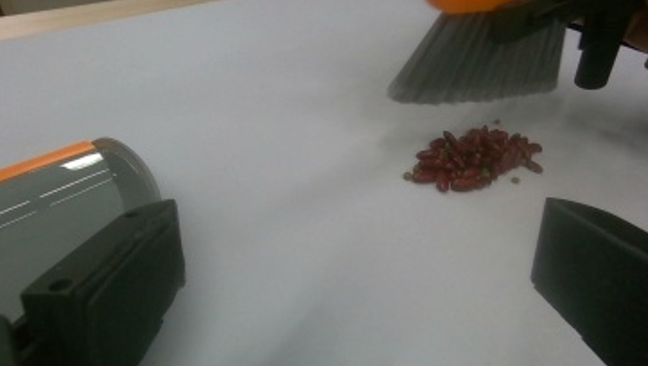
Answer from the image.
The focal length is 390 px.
[INFO] nearest pick (point 157,58, point 521,13): Point 521,13
[INFO] point 137,203 range from camera: 0.193 meters
[INFO] spatial distance point 340,210 to point 521,13: 0.158 meters
[INFO] depth to point 340,210: 0.216 meters
[INFO] camera proximity point 43,29 vs point 38,42: Point 38,42
[INFO] measured depth of point 81,178: 0.200 meters
